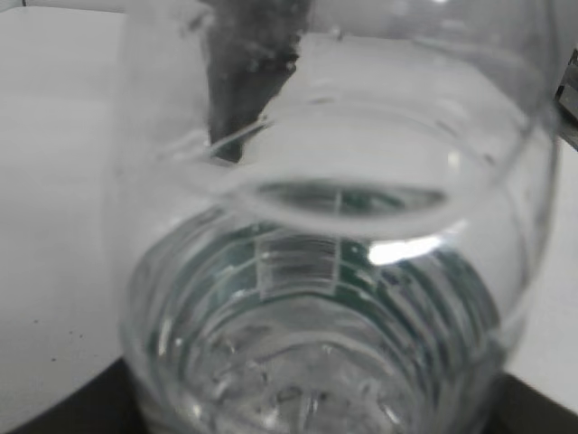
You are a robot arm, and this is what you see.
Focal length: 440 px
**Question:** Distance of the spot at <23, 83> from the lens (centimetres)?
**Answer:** Its depth is about 36.7 centimetres.

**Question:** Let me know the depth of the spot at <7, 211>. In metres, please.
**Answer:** Approximately 0.229 metres.

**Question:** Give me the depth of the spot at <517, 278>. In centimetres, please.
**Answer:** Estimated at 22.5 centimetres.

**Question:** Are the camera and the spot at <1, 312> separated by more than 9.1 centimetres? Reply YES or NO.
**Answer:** YES

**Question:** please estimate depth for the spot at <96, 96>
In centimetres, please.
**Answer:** About 36.1 centimetres from the camera.

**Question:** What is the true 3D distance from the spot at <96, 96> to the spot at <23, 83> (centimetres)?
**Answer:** It comes to 6.3 centimetres.

